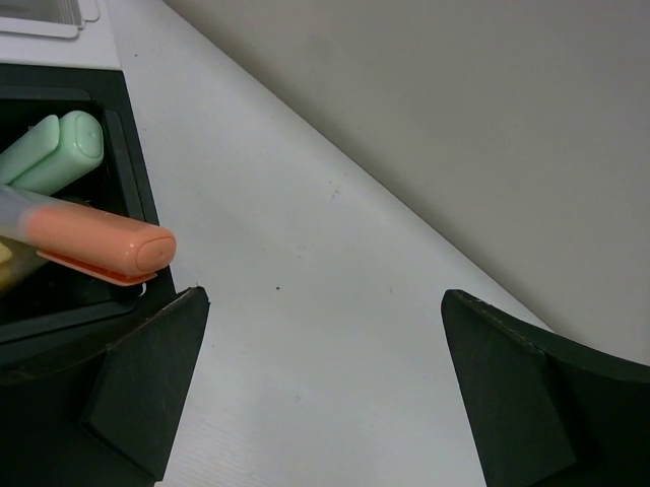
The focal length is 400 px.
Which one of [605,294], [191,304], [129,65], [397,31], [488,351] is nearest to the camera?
[488,351]

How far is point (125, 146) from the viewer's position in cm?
15.1

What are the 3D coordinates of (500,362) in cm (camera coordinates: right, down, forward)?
(4.5, 3.0, 10.0)

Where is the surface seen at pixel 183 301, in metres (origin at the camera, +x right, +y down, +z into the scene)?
(-0.045, 0.020, 0.130)

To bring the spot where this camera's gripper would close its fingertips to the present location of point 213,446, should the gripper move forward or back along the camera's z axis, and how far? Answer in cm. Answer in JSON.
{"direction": "forward", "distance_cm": 10.7}

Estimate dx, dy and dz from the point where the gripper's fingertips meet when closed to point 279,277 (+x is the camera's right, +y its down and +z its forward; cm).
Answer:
(-3.2, 0.7, 16.3)

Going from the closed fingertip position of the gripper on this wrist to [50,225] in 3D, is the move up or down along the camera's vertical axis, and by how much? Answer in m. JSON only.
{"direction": "up", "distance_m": 0.026}

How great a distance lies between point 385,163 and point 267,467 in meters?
0.271

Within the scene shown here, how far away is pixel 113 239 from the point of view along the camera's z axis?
0.122 m

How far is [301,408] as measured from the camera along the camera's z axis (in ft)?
0.958

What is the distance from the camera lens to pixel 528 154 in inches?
12.17

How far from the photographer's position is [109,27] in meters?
0.159

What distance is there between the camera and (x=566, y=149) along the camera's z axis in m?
0.293

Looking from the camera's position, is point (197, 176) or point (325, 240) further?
point (325, 240)

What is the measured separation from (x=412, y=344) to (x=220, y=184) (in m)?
0.217

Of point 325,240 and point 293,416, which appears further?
point 325,240

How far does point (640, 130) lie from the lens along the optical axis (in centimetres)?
26.1

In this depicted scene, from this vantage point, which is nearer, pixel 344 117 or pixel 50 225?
pixel 50 225

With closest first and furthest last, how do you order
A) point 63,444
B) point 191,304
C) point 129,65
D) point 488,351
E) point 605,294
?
1. point 63,444
2. point 488,351
3. point 191,304
4. point 129,65
5. point 605,294

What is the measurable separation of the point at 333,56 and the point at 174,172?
151 millimetres

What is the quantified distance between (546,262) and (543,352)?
1.187 ft

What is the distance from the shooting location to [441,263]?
0.408 m

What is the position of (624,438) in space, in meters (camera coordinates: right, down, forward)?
(0.045, 0.029, 0.059)

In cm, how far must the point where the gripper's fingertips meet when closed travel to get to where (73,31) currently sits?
13.8

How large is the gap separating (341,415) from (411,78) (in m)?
0.261

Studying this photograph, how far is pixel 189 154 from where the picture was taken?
0.989 feet

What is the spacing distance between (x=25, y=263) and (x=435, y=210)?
1.140 feet
